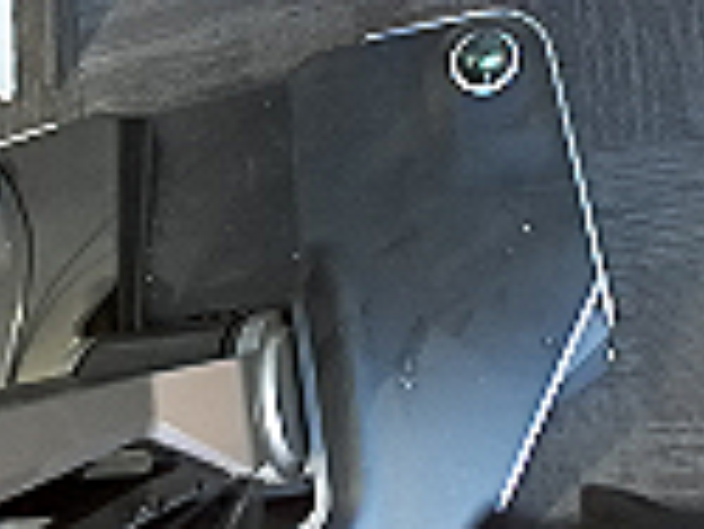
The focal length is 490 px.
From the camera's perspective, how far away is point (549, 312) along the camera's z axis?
373 mm

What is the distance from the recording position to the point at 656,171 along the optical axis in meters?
0.625

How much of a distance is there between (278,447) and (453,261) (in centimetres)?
19.3

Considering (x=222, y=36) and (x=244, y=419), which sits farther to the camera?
(x=222, y=36)

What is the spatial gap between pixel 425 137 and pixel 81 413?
1.076ft

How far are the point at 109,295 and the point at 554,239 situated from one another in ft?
1.309

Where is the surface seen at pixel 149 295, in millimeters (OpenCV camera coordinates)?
(-201, 31, 484)

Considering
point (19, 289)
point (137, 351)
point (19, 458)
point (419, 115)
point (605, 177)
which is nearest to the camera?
point (19, 458)

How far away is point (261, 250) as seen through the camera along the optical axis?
1.532ft

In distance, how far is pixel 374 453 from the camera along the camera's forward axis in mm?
379

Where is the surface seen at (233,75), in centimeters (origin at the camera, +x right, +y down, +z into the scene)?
(-18.6, -29.7, 77.1)

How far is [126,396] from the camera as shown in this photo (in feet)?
0.738

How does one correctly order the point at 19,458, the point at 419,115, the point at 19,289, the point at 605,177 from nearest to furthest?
the point at 19,458 → the point at 419,115 → the point at 19,289 → the point at 605,177

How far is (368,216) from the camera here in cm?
42.0

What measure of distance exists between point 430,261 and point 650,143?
16.36 inches

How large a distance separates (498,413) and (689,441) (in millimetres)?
392

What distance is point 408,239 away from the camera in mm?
409

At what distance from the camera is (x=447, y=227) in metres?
0.402

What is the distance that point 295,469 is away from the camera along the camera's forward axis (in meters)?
0.354

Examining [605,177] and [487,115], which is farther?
[605,177]

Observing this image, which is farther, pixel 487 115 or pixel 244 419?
pixel 487 115

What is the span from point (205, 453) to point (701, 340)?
0.603m

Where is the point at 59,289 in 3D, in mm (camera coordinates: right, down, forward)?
(-292, 25, 483)
